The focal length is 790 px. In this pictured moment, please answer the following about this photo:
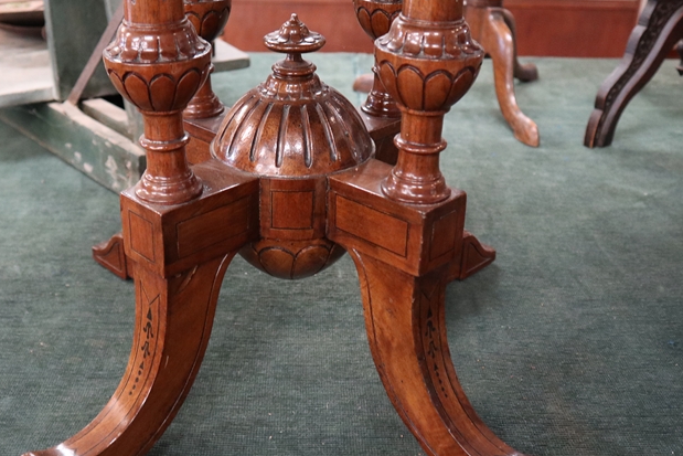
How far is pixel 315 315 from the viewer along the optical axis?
4.01 feet

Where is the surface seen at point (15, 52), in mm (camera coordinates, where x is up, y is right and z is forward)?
(432, -803, 1921)

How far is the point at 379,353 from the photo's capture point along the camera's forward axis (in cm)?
81

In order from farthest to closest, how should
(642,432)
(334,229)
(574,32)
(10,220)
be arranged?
(574,32) → (10,220) → (642,432) → (334,229)

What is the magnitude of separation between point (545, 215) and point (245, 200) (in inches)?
38.2

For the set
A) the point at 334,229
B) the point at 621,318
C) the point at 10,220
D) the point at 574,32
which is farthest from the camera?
the point at 574,32

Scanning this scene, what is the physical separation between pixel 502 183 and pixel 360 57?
1107mm

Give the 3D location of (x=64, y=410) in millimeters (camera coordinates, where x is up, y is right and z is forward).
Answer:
(-233, -354, 984)

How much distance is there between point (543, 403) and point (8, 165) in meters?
1.31

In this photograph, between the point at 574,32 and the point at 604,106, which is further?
the point at 574,32

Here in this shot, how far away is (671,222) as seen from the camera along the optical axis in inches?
62.2

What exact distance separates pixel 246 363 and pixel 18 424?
1.01ft

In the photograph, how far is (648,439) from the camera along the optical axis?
0.98 metres

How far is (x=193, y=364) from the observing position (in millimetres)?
841

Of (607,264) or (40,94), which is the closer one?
(607,264)

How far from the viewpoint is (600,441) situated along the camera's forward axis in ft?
3.21

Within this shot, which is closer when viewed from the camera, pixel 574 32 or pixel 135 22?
pixel 135 22

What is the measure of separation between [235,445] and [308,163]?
384 millimetres

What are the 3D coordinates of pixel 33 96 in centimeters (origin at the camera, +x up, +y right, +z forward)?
(28, -67, 169)

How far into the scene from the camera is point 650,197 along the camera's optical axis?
1.69m

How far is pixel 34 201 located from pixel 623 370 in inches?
45.4

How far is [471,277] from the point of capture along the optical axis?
53.0 inches

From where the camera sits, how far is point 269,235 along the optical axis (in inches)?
30.9
